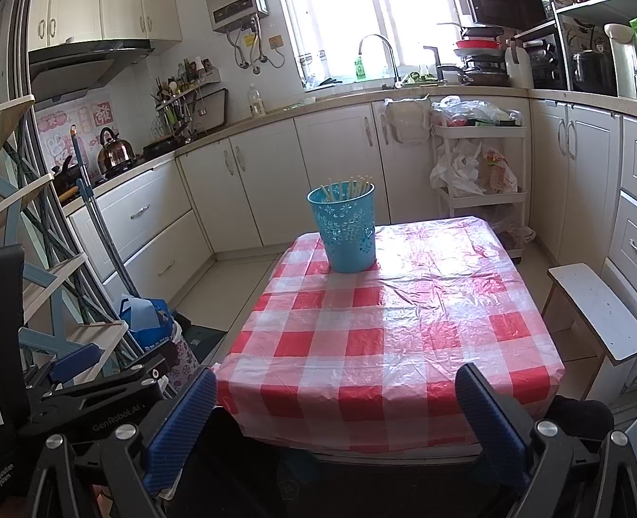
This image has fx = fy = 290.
Is the point at (516, 206) less than 8 ft from the camera? Answer yes or no.
Answer: yes
Give me the range from the camera to the point at (221, 106). Use feet.
Answer: The point at (221, 106) is at a depth of 5.7 ft.
Out of the point at (339, 74) and the point at (153, 328), which one is the farther away?
Answer: Measured from the camera, the farther of the point at (339, 74) and the point at (153, 328) is the point at (339, 74).
Which of the point at (246, 316) and the point at (340, 67) is the camera farther from?
Answer: Between the point at (246, 316) and the point at (340, 67), the object deeper in the scene is the point at (340, 67).
What is the true 3D distance from the point at (153, 328) to the point at (246, 316)? Use feet.
Answer: The distance separating the point at (153, 328) and the point at (246, 316) is roughly 1.6 ft.
What's the distance to the point at (263, 247) from the camera position? Use feet.
Answer: The image puts the point at (263, 247) at a depth of 5.7 ft.
